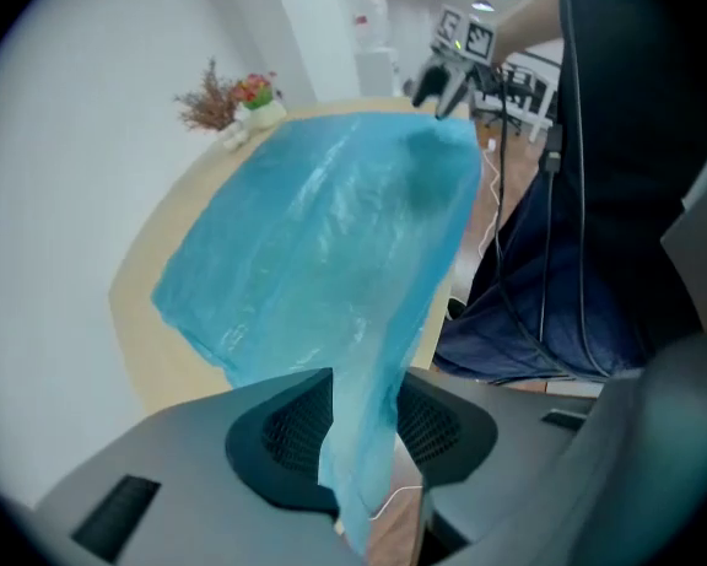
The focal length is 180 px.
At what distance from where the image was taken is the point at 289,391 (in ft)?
0.236

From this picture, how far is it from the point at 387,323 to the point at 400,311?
0.019 meters

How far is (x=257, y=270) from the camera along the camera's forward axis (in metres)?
0.243

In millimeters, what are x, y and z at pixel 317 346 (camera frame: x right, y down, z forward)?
(-38, 67, 187)

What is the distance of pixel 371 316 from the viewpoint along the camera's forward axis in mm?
189

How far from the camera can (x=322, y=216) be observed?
257 mm

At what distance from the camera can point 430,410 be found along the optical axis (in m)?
0.063

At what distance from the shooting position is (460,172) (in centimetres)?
24.4

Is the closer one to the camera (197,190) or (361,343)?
(361,343)

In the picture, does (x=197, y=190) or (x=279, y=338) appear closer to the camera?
(x=279, y=338)

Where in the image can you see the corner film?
[362, 456]

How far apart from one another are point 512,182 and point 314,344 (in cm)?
208.4

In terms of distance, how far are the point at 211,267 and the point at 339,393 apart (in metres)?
0.279

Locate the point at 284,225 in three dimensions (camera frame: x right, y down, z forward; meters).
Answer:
(-0.106, -0.087, 0.265)

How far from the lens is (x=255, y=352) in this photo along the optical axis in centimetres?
19.7

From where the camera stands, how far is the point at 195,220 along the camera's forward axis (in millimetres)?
345

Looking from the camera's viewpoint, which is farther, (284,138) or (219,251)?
(284,138)

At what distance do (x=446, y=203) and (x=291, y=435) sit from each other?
285 mm
